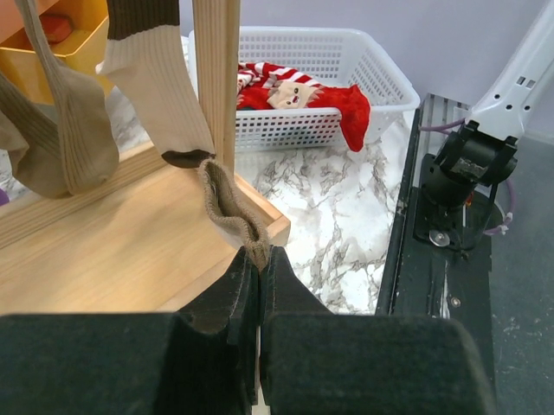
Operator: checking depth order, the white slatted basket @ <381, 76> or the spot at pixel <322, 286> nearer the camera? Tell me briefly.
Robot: The spot at pixel <322, 286>, by the look of it.
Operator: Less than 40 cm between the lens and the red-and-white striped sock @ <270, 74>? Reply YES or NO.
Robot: NO
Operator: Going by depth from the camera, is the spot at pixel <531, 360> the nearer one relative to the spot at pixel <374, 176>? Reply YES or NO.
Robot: YES
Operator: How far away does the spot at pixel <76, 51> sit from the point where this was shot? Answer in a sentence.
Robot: The camera is 38.7 cm from the spot at pixel <76, 51>.
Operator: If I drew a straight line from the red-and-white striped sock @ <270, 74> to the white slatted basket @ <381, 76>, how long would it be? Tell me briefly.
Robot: Best guess: 20.4 cm.
